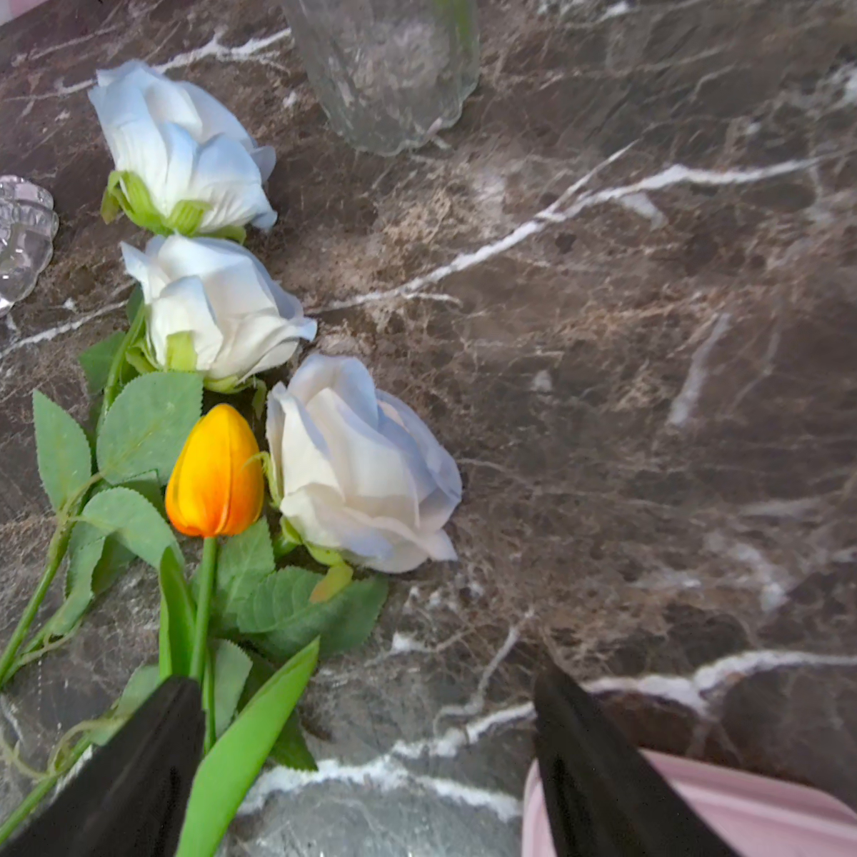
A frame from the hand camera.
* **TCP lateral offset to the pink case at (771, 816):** 9.9 cm to the right
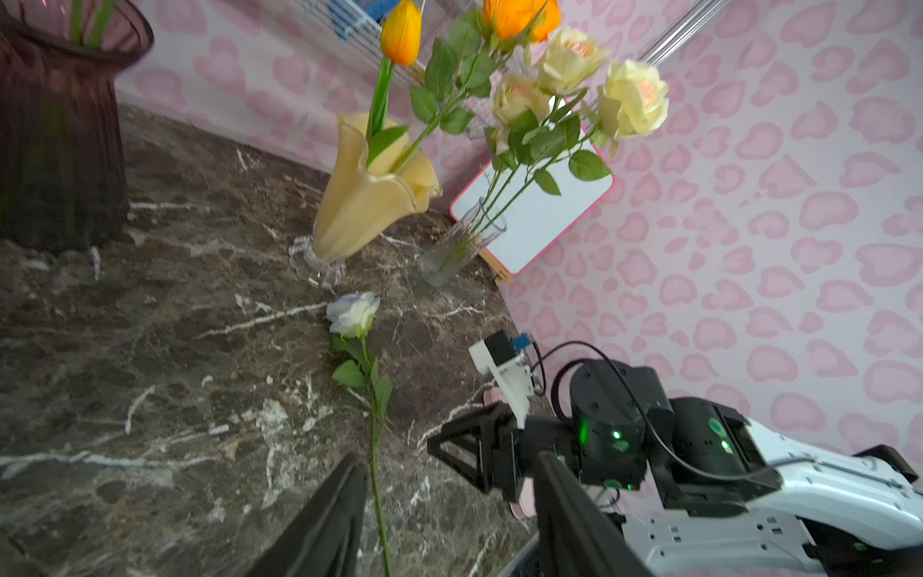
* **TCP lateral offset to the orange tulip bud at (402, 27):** 4.1 cm to the left
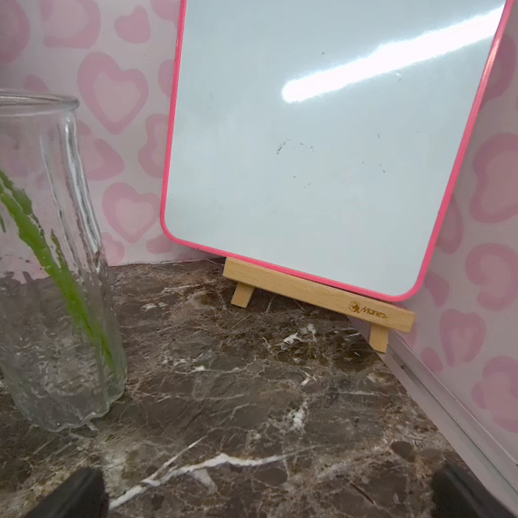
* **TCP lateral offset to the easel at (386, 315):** 11.6 cm to the right
